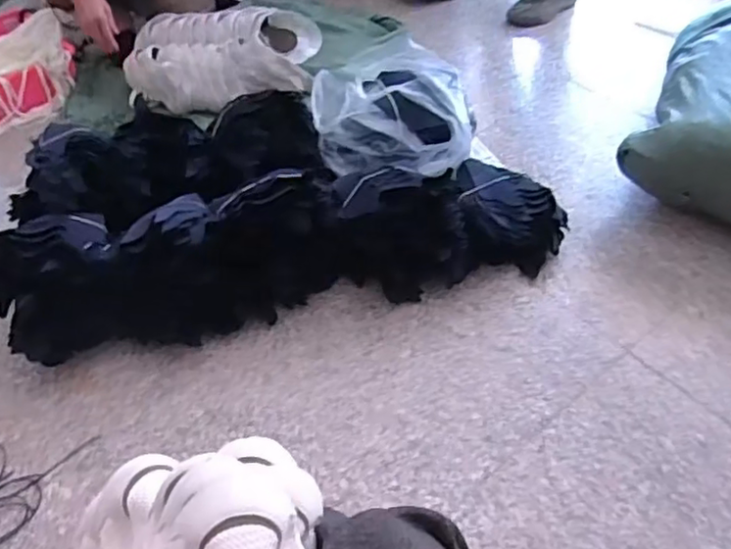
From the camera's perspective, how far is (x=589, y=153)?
150.2 centimetres

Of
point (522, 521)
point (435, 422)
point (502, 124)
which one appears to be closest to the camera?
point (522, 521)

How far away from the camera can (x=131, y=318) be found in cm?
112.6

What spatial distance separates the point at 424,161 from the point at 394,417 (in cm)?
54.5

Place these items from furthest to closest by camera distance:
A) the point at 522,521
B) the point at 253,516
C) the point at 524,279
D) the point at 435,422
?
the point at 524,279, the point at 435,422, the point at 522,521, the point at 253,516

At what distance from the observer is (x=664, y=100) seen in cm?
132.4

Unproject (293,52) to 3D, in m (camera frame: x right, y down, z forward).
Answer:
(-0.199, -0.615, 1.774)

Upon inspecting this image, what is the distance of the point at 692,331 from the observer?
113.9 cm

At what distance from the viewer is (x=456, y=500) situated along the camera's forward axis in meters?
0.94

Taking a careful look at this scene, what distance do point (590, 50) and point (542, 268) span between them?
3.647 feet

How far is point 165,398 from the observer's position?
1081mm

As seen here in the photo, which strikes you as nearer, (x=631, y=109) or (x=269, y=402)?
(x=269, y=402)

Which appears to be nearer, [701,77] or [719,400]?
[719,400]

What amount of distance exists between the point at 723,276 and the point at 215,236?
3.160 feet

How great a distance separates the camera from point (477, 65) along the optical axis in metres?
1.80

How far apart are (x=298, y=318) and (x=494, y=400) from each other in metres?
0.38

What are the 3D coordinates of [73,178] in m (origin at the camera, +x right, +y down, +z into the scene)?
(-0.540, -0.177, 1.186)

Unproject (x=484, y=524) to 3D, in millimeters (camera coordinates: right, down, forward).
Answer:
(169, 355, 908)

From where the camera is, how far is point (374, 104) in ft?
4.39

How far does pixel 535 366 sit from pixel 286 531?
2.516ft

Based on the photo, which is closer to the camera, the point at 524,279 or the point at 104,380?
the point at 104,380

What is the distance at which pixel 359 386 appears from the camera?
3.560 ft

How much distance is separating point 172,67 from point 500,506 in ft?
4.12
